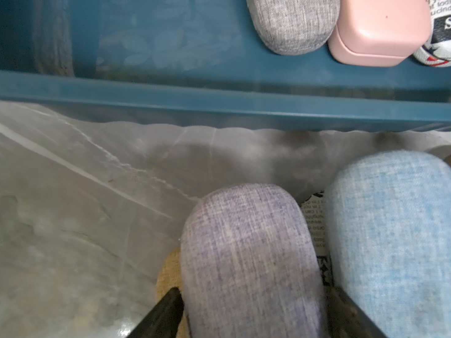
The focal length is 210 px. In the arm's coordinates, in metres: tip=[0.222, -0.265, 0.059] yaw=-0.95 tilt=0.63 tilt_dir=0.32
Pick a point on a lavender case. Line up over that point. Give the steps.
Lavender case: at (248, 256)
Spot straight below the gripper: (254, 300)
Gap right in the picture ≈ -0.006 m
Gap up in the picture ≈ 0.023 m
Picture right, in the arm's axes = (cos(yaw), sin(yaw)) = (cos(-0.95), sin(-0.95)) = (0.582, -0.813)
Picture up, in the arm's axes = (-sin(yaw), cos(yaw)) = (0.813, 0.582)
Move = gap right · picture right + gap up · picture up = -0.006 · (0.582, -0.813) + 0.023 · (0.813, 0.582) = (0.015, 0.018) m
Target = tip + move = (0.222, -0.265) + (0.015, 0.018) = (0.237, -0.247) m
Length of the move = √(0.015² + 0.018²) = 0.023 m
Lined up already (within 0.02 m)? 0.023 ≥ 0.02, so no
